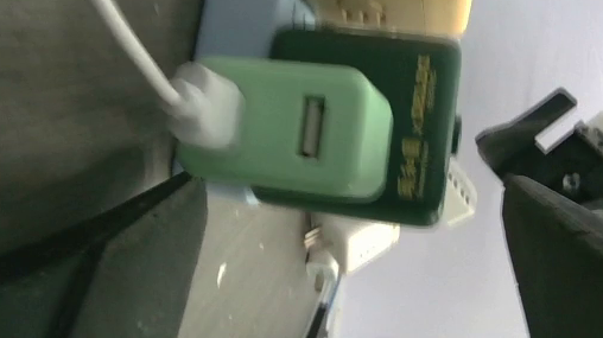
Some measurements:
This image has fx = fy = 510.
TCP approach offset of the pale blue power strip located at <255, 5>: 0.051 m
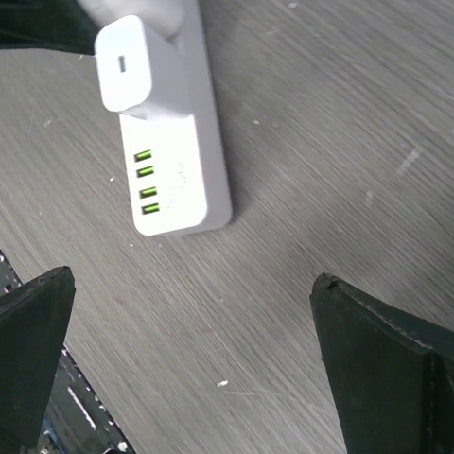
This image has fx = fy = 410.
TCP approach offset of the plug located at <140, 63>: 0.097 m
